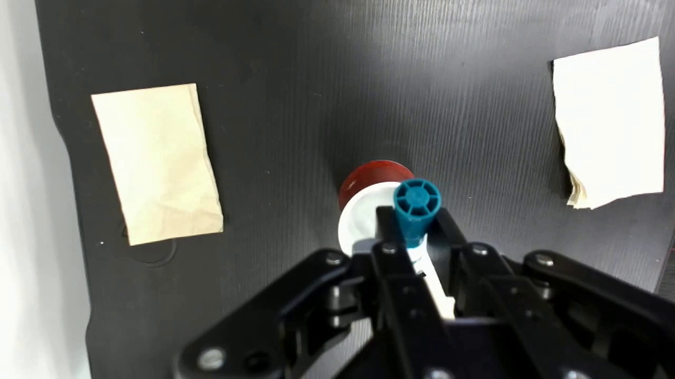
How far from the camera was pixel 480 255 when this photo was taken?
12.4 centimetres

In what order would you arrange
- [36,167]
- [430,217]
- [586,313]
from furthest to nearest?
1. [36,167]
2. [430,217]
3. [586,313]

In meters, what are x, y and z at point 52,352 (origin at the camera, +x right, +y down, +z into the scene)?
(-0.402, 0.226, 0.542)

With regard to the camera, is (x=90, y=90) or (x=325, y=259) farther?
(x=90, y=90)

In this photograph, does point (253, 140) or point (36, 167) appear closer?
point (253, 140)

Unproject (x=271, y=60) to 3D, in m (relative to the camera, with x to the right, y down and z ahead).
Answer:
(-0.070, -0.133, 0.392)

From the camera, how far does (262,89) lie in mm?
400

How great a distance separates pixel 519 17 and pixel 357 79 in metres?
0.169

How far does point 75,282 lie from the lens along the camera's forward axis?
51.7cm

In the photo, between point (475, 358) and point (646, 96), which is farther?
point (646, 96)

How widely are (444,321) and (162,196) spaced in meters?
0.405

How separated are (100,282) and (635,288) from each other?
0.525 metres

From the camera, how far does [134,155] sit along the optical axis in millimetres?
415

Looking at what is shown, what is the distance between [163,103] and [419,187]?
0.334 meters

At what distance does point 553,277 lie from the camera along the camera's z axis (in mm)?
112

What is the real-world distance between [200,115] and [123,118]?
0.080 metres

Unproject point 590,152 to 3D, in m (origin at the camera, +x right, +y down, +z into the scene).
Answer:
(0.270, -0.042, 0.419)

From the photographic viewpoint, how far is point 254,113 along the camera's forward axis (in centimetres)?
40.7

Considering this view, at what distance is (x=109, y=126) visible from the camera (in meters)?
0.407

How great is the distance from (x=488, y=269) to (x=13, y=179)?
1.768ft

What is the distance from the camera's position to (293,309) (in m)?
0.098

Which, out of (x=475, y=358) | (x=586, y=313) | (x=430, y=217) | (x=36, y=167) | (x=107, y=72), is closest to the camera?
(x=475, y=358)

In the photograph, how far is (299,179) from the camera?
429 mm
